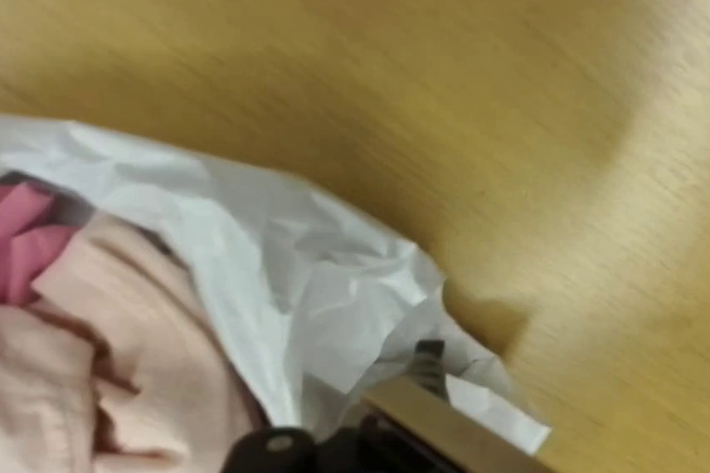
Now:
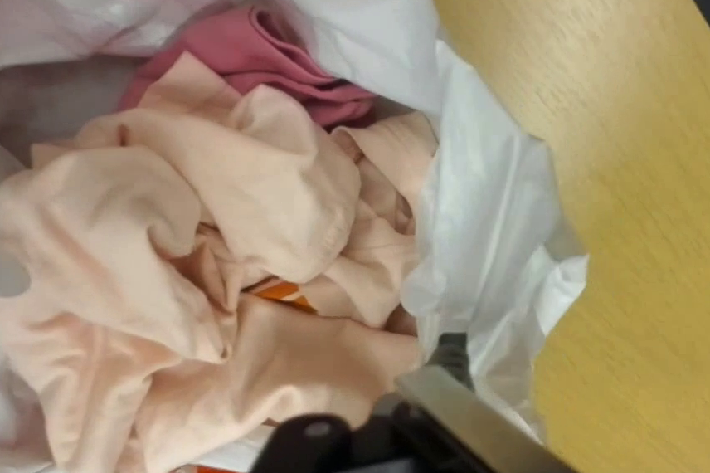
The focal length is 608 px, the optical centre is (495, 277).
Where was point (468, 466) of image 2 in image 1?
on the gripper
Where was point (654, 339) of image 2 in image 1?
out of view
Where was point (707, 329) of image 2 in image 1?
out of view
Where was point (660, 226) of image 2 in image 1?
out of view
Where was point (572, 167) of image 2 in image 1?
out of view
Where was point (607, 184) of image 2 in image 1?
out of view
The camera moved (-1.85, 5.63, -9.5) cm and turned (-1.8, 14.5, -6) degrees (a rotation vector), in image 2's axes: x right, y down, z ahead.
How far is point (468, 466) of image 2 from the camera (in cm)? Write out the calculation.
Same point in image 1: it moves with the camera, so can't triangulate
Estimated depth ≈ 9.3 cm
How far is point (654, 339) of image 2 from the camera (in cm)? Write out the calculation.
Same point in image 1: out of view, so can't triangulate
Estimated depth ≈ 44.5 cm
